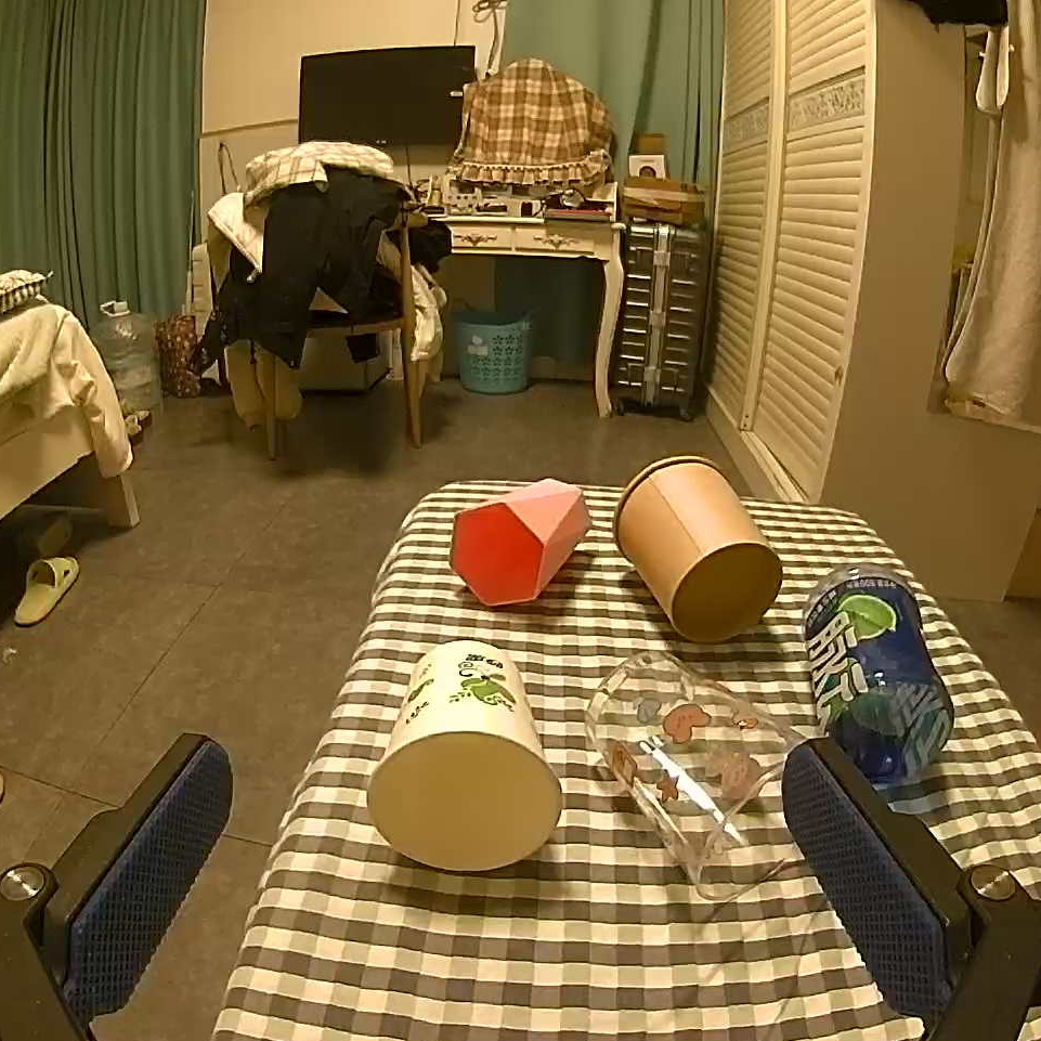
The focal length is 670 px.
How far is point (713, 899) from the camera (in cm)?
23.3
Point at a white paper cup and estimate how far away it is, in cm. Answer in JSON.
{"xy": [463, 784], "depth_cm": 22.8}
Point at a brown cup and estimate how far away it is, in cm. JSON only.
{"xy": [691, 539], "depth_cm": 36.3}
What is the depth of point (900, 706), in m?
0.258
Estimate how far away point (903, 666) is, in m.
0.264
